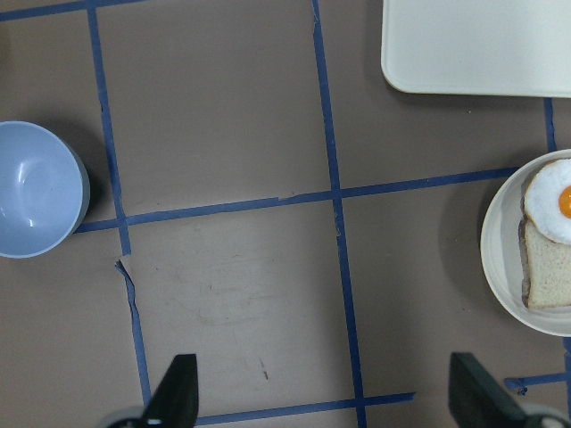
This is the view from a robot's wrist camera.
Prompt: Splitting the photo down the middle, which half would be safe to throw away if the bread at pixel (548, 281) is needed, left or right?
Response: left

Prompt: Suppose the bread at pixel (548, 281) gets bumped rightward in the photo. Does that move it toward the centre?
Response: no

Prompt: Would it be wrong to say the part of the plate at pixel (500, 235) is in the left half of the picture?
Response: yes

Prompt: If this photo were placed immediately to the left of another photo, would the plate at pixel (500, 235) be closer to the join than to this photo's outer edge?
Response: yes

